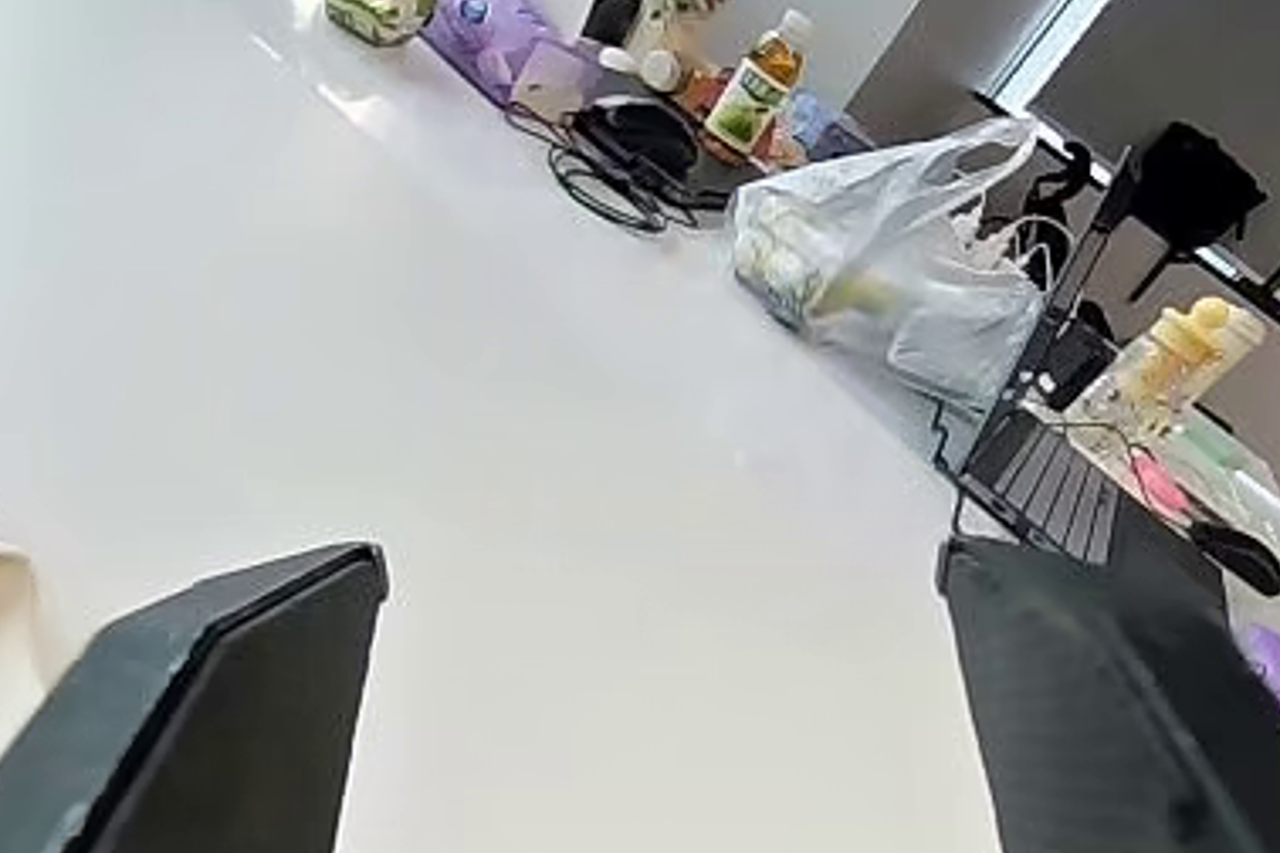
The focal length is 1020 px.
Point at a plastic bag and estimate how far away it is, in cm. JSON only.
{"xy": [851, 248], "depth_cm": 75.0}
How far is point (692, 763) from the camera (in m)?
0.34
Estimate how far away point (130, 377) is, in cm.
32.2
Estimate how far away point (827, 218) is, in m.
0.76
